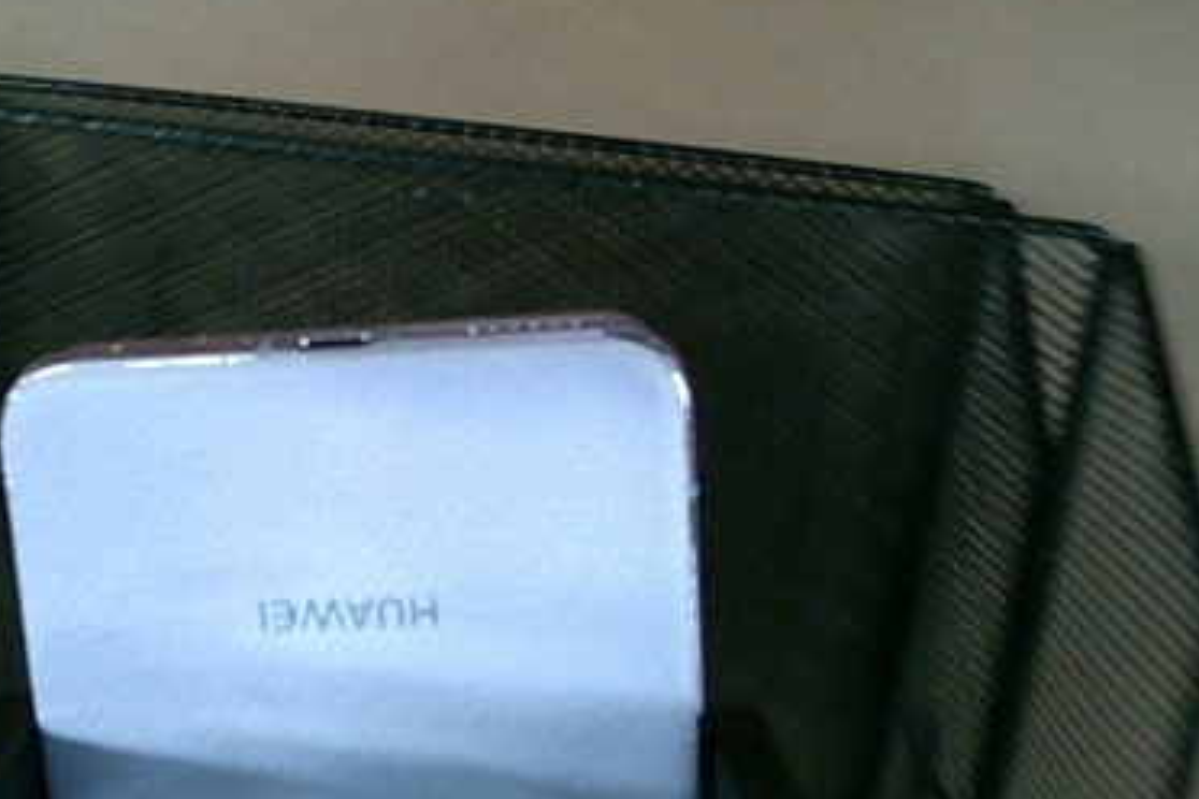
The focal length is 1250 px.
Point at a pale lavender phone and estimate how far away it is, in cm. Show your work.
Pixel: (356, 678)
Edges: (36, 714), (699, 684)
Apparent size = √((699 - 36)² + (714 - 684)²) = 664 px
Real size ≈ 7.4 cm
Depth = focal length × real size / apparent size = 1250 × 7.4 / 664 = 13.9 cm
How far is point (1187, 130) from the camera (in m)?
0.284
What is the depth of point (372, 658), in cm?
13.6
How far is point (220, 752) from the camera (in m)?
0.138
